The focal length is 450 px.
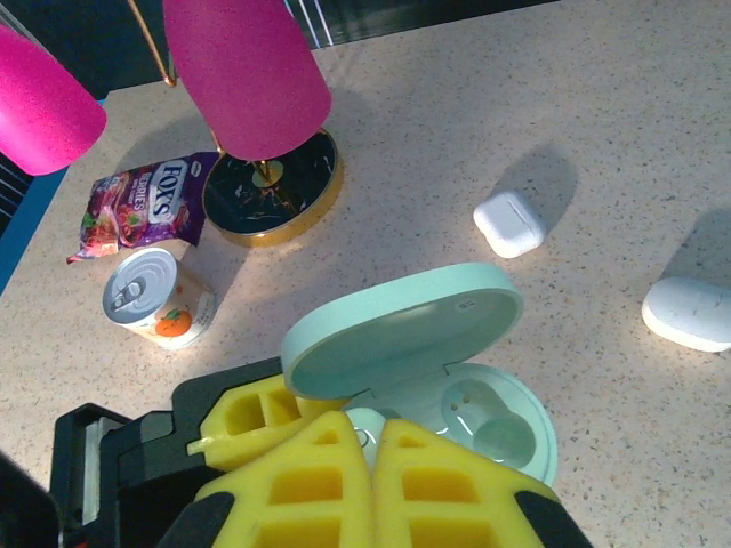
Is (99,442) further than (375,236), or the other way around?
(375,236)

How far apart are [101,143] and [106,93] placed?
133mm

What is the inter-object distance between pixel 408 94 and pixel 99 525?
0.48 meters

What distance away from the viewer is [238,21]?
24.3 centimetres

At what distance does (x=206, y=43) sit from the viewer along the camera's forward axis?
0.800 ft

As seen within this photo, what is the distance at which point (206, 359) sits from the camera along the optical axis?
1.331 feet

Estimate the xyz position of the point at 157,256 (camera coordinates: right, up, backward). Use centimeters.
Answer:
(-18.8, 2.0, -39.8)

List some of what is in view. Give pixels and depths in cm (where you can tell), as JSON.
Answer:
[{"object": "rounded white case", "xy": [688, 312], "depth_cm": 28.6}, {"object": "small white case", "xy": [508, 223], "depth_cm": 35.9}, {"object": "white earbud", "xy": [368, 426]}, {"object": "mint charging case", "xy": [503, 428], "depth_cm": 11.1}, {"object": "candy bag", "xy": [138, 206], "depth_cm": 48.0}, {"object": "small can", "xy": [154, 297], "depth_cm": 37.7}]

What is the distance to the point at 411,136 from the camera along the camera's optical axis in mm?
464

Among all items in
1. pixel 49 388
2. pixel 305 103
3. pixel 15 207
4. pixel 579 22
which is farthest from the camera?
pixel 15 207

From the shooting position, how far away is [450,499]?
0.238 feet

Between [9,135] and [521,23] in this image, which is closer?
[9,135]

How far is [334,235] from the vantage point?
1.414ft

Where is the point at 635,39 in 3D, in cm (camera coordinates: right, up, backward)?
(26.8, 23.9, -44.2)

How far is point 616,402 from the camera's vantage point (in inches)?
11.68

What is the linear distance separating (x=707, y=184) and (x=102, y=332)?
0.57 metres

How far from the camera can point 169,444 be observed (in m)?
0.11

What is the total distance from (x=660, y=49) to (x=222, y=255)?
47.6 cm
